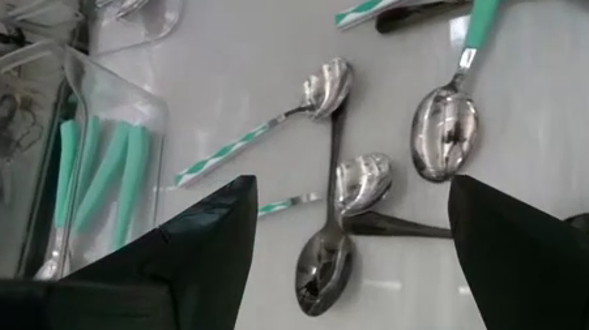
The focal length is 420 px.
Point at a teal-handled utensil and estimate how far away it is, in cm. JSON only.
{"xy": [112, 162], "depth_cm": 39.1}
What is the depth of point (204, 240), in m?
0.070
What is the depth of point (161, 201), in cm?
36.4
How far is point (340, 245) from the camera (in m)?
0.261
